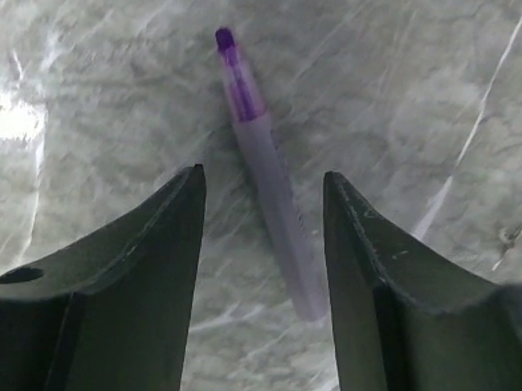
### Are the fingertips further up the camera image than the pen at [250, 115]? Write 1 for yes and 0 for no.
0

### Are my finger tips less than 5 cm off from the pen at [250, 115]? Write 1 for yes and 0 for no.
1

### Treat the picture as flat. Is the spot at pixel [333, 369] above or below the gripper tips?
below

